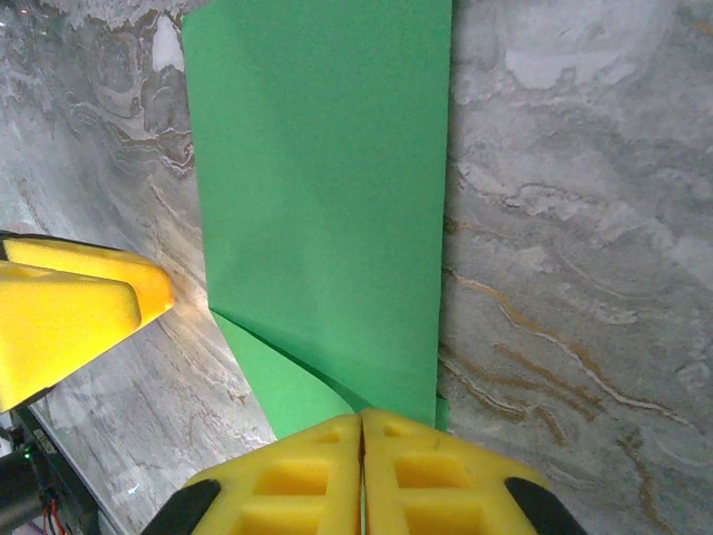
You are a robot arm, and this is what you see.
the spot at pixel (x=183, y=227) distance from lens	165 millimeters.
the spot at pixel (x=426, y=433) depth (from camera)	79 millimeters.
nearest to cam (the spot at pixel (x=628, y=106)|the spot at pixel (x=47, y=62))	The spot at pixel (x=628, y=106).
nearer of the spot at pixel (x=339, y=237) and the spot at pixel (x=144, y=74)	The spot at pixel (x=339, y=237).
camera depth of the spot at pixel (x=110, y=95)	183 millimeters.
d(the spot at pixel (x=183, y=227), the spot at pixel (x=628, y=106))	146 millimeters.
